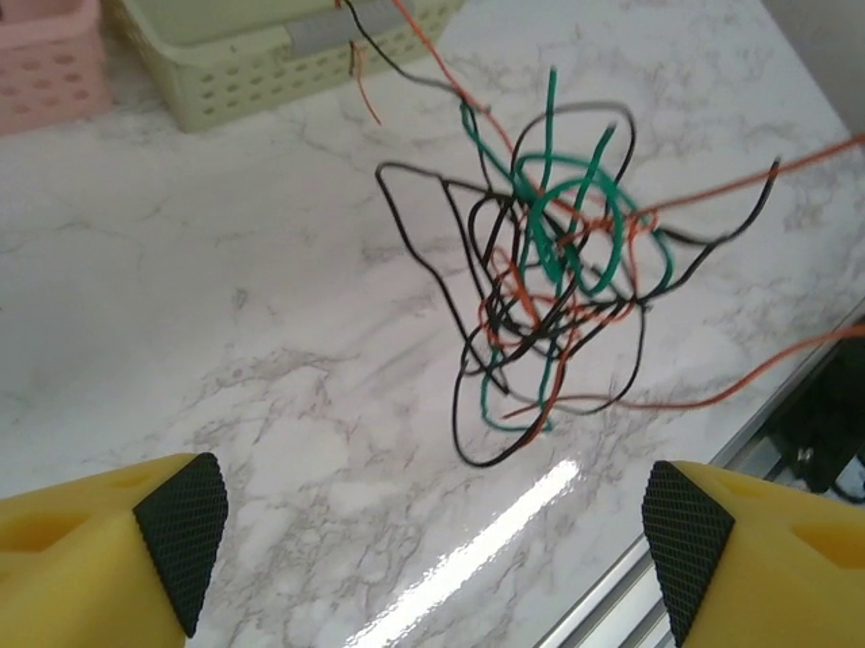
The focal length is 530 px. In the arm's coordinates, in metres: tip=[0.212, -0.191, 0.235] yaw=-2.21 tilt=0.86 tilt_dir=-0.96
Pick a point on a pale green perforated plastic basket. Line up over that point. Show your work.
Pale green perforated plastic basket: pixel (220, 60)
Where the gripper would land: (302, 480)
Gap right in the image ~ -0.065 m
Gap up in the image ~ 0.196 m
Image right, in the arm's axes = (cos(yaw), sin(yaw)) = (cos(-2.21), sin(-2.21)) = (-0.597, -0.803)
Image up, in the arm's axes = (-sin(yaw), cos(yaw)) = (0.803, -0.597)
Move = gap right * image right + gap up * image up = -0.065 * (-0.597, -0.803) + 0.196 * (0.803, -0.597) = (0.196, -0.065) m
New position = tip + move = (0.212, -0.191) + (0.196, -0.065) = (0.408, -0.256) m
Distance to move = sqrt(0.196**2 + (-0.065)**2) = 0.206 m
Lined up before moving (within 0.02 m)? 0.206 >= 0.02, so no
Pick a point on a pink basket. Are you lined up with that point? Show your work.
Pink basket: pixel (52, 57)
Where the gripper would land: (302, 480)
Gap right in the image ~ -0.140 m
Gap up in the image ~ 0.190 m
Image right, in the arm's axes = (cos(yaw), sin(yaw)) = (cos(-2.21), sin(-2.21)) = (-0.597, -0.803)
Image up, in the arm's axes = (-sin(yaw), cos(yaw)) = (0.803, -0.597)
Move = gap right * image right + gap up * image up = -0.140 * (-0.597, -0.803) + 0.190 * (0.803, -0.597) = (0.236, -0.001) m
New position = tip + move = (0.212, -0.191) + (0.236, -0.001) = (0.448, -0.192) m
Distance to move = sqrt(0.236**2 + (-0.001)**2) = 0.236 m
Lined up (within 0.02 m)? 0.236 >= 0.02, so no
